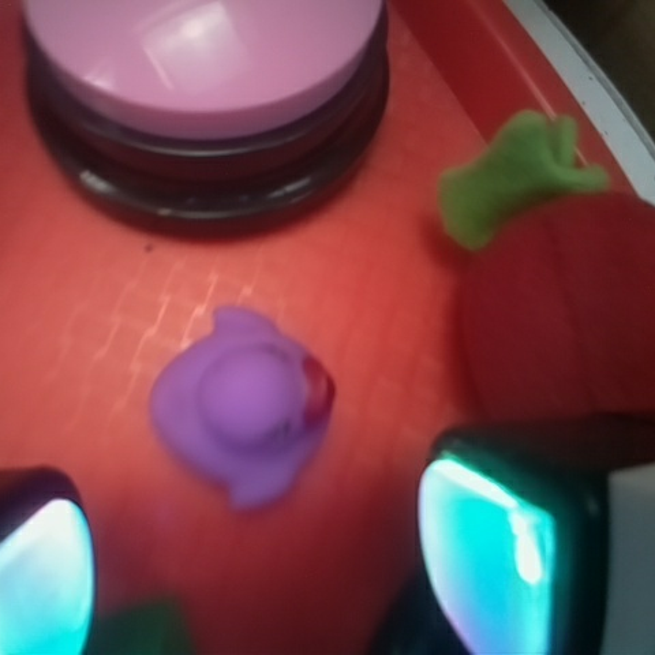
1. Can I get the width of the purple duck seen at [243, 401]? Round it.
About 3 centimeters.
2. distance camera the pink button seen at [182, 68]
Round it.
About 8 centimeters.
